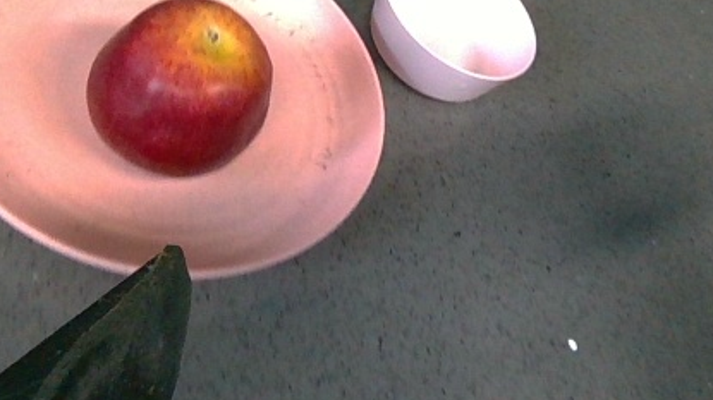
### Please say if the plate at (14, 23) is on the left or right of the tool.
Left

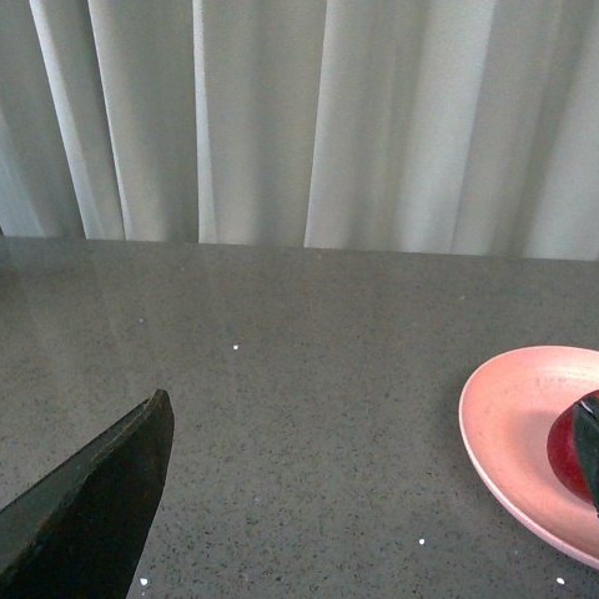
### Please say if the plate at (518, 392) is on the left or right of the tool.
Right

